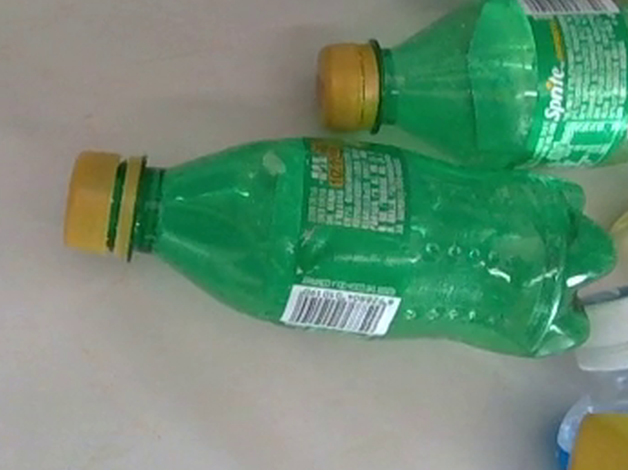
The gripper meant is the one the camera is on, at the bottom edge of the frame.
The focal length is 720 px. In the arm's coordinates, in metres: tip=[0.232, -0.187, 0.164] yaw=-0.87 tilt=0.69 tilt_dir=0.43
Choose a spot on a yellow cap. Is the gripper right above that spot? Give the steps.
Yellow cap: pixel (347, 66)
Spot straight below the gripper: (173, 386)
Error right in the image ≈ 0.053 m
Error up in the image ≈ 0.102 m
Image right, in the arm's axes = (cos(yaw), sin(yaw)) = (cos(-0.87), sin(-0.87)) = (0.645, -0.764)
Image up, in the arm's axes = (-sin(yaw), cos(yaw)) = (0.764, 0.645)
Move = error right × image right + error up × image up = 0.053 × (0.645, -0.764) + 0.102 × (0.764, 0.645) = (0.112, 0.025) m
New position = tip + move = (0.232, -0.187) + (0.112, 0.025) = (0.344, -0.162) m
Distance to move = √(0.112² + 0.025²) = 0.115 m
Lined up (within 0.02 m)? 0.115 ≥ 0.02, so no
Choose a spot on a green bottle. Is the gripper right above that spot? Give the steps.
Green bottle: pixel (358, 238)
Spot straight below the gripper: (173, 386)
Error right in the image ≈ 0.045 m
Error up in the image ≈ 0.041 m
Image right, in the arm's axes = (cos(yaw), sin(yaw)) = (cos(-0.87), sin(-0.87)) = (0.645, -0.764)
Image up, in the arm's axes = (-sin(yaw), cos(yaw)) = (0.764, 0.645)
Move = error right × image right + error up × image up = 0.045 × (0.645, -0.764) + 0.041 × (0.764, 0.645) = (0.060, -0.008) m
New position = tip + move = (0.232, -0.187) + (0.060, -0.008) = (0.292, -0.195) m
Distance to move = √(0.060² + (-0.008)²) = 0.061 m
Lined up (within 0.02 m)? 0.061 ≥ 0.02, so no
